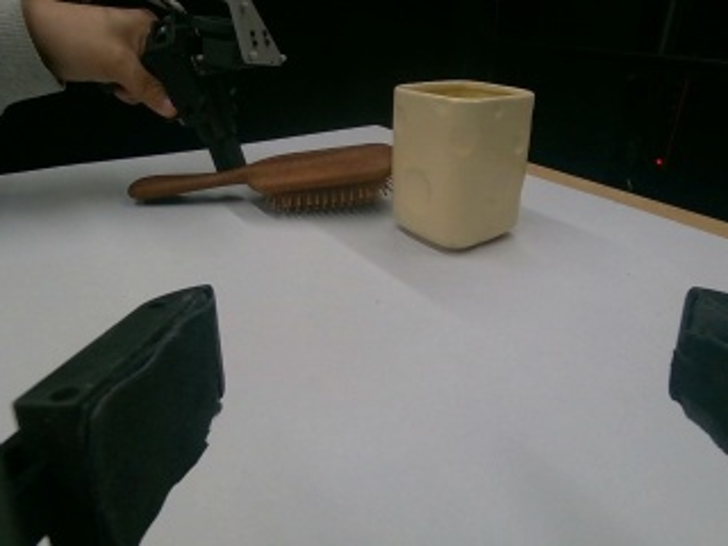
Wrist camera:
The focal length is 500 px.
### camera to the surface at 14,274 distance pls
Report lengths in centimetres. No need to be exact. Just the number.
34

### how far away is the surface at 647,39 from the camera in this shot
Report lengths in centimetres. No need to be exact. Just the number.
152

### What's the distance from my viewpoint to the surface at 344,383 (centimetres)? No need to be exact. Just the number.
24

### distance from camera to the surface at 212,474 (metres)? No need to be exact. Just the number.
0.20

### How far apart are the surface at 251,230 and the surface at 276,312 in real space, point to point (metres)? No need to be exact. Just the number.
0.13

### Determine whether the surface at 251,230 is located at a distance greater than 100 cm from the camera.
Nope.

